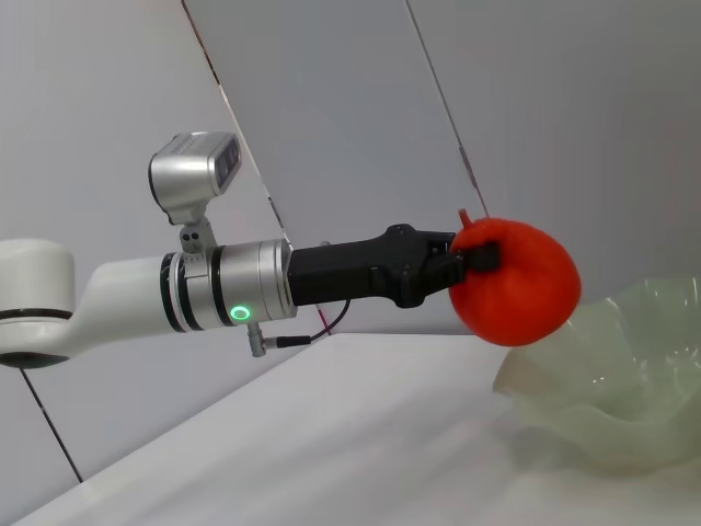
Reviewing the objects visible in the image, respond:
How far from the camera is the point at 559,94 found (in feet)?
1.89

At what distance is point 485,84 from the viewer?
63.1cm

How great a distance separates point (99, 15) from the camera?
867 millimetres

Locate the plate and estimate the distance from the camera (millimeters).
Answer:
(613, 384), 520 millimeters

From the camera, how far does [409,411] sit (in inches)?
24.99

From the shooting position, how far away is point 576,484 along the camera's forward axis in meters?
0.42

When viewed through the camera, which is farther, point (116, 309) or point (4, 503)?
point (4, 503)

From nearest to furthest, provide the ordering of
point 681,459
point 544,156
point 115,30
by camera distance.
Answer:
point 681,459 < point 544,156 < point 115,30

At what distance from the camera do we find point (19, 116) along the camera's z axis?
0.80m

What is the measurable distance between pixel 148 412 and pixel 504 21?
0.65m

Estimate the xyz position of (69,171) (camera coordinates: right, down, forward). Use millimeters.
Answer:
(-358, -116, 832)

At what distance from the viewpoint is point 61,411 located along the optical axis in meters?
0.82

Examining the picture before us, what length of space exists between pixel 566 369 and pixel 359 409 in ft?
0.79

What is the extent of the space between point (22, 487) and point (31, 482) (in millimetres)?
10

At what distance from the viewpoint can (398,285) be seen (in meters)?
0.44

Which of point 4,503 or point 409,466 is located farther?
point 4,503

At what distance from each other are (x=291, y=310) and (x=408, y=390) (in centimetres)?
26.2

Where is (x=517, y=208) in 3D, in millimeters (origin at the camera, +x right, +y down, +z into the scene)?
(159, -56, 663)
